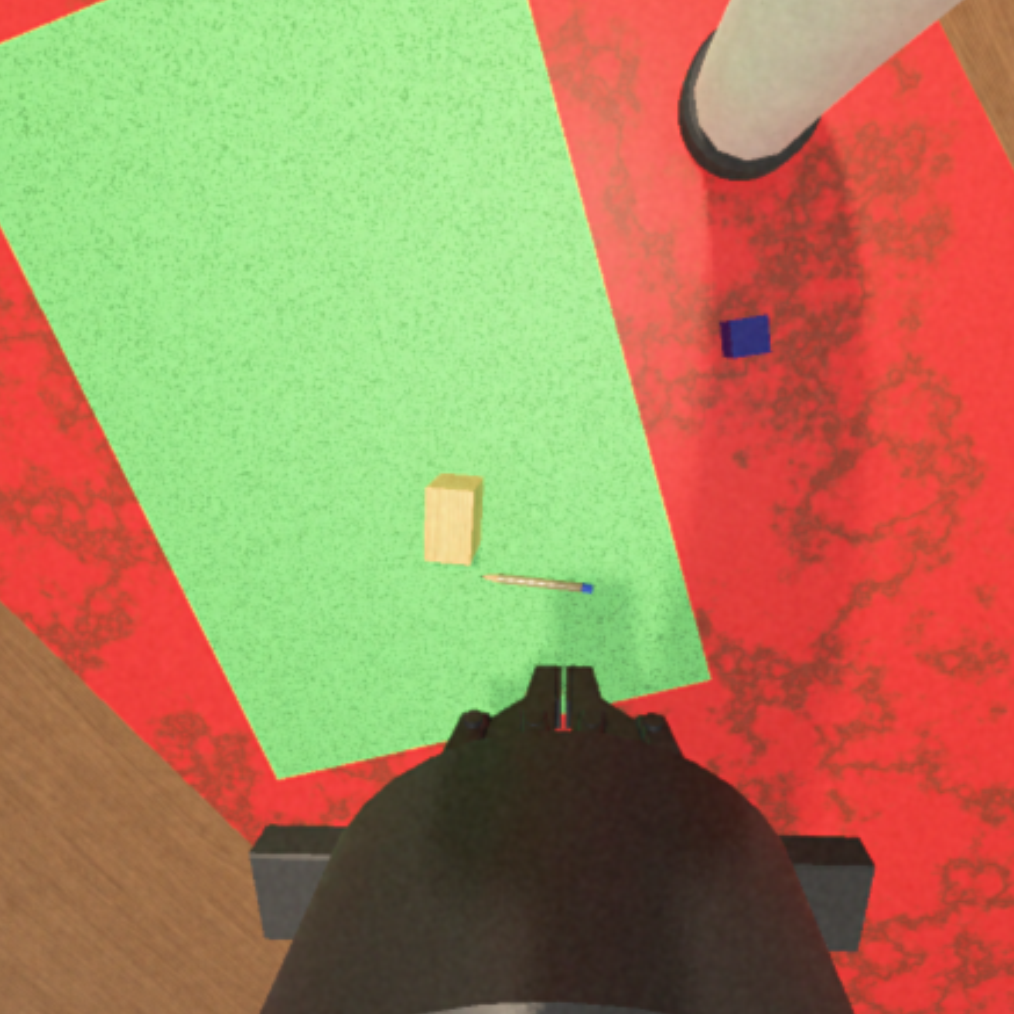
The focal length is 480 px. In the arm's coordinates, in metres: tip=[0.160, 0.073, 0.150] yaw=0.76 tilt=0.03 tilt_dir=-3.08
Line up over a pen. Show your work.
Pen: at (541, 583)
Going straight down, the gripper lands at: (574, 469)
Gap right in the picture ≈ -0.024 m
Gap up in the picture ≈ -0.094 m
Picture right, in the arm's axes = (cos(yaw), sin(yaw)) = (cos(0.76), sin(0.76)) = (0.725, 0.689)
Picture up, in the arm's axes = (-sin(yaw), cos(yaw)) = (-0.689, 0.725)
Move = gap right × picture right + gap up × picture up = -0.024 × (0.725, 0.689) + (-0.094) × (-0.689, 0.725) = (0.047, -0.085) m
New position = tip + move = (0.160, 0.073) + (0.047, -0.085) = (0.207, -0.012) m
Distance to move = √(0.047² + (-0.085)²) = 0.097 m
Lined up before the move (within 0.02 m)? 0.097 ≥ 0.02, so no
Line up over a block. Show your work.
Block: at (453, 518)
Going straight down, the gripper lands at: (574, 469)
Gap right in the picture ≈ -0.086 m
Gap up in the picture ≈ -0.028 m
Picture right, in the arm's axes = (cos(yaw), sin(yaw)) = (cos(0.76), sin(0.76)) = (0.725, 0.689)
Picture up, in the arm's axes = (-sin(yaw), cos(yaw)) = (-0.689, 0.725)
Move = gap right × picture right + gap up × picture up = -0.086 × (0.725, 0.689) + (-0.028) × (-0.689, 0.725) = (-0.043, -0.080) m
New position = tip + move = (0.160, 0.073) + (-0.043, -0.080) = (0.117, -0.007) m
Distance to move = √((-0.043)² + (-0.080)²) = 0.091 m
Lined up before the move (within 0.02 m)? 0.091 ≥ 0.02, so no
